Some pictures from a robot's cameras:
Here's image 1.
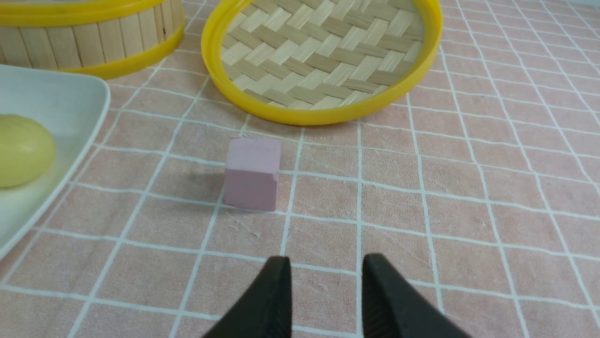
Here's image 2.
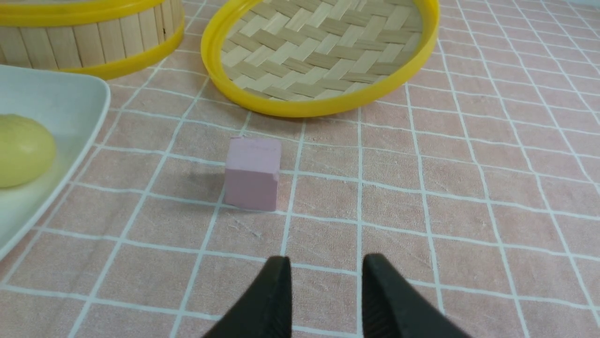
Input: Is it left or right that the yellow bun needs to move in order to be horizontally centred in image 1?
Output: right
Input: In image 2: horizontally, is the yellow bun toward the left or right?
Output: left
